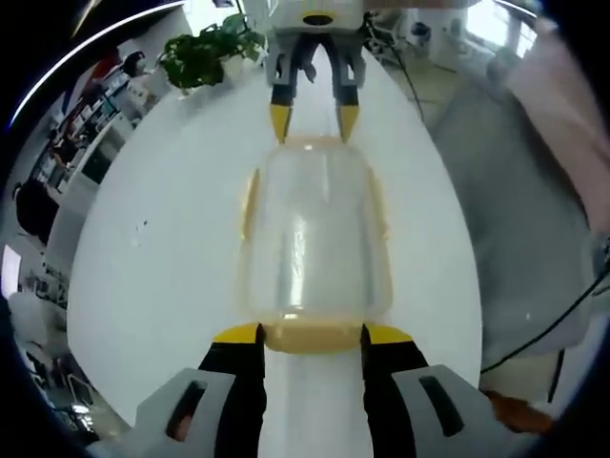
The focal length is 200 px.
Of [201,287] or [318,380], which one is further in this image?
[201,287]

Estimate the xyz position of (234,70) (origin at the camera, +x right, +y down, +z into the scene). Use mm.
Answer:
(-259, -539, 495)

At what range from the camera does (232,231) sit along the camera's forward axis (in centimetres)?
28.8

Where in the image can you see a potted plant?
(205, 52)

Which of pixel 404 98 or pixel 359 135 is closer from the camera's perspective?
pixel 359 135

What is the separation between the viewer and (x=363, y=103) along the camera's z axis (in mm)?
390

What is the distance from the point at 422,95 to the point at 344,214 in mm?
2478

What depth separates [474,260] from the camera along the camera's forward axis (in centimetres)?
21.6

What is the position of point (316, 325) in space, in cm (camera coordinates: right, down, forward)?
(0.4, 6.2, 12.0)

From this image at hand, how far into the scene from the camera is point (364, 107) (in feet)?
1.253

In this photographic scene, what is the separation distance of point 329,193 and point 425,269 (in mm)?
155

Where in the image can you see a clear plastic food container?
[313, 239]

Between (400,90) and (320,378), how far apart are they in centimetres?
63.2

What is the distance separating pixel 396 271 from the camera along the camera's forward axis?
0.231 m

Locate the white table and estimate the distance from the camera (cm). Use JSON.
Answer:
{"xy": [162, 267], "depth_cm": 27.9}

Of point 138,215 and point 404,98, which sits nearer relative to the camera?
point 138,215

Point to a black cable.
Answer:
[553, 324]

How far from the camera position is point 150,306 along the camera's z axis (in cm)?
25.1

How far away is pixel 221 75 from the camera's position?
492mm

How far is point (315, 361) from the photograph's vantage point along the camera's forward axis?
199mm

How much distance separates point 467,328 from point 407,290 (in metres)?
0.109
